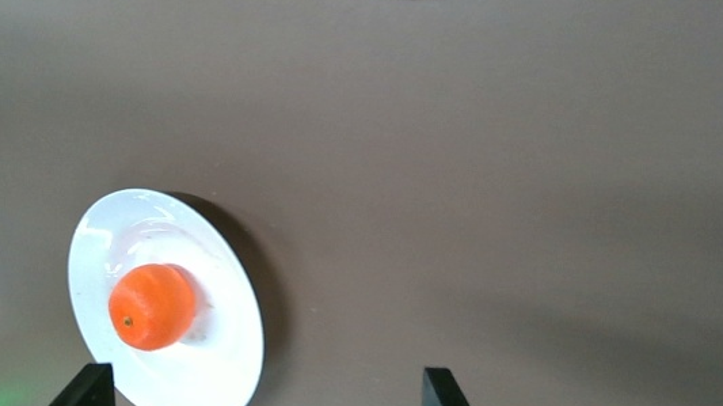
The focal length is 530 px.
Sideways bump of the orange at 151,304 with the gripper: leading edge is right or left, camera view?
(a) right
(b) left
b
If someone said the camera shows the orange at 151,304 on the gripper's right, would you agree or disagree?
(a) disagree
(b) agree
a
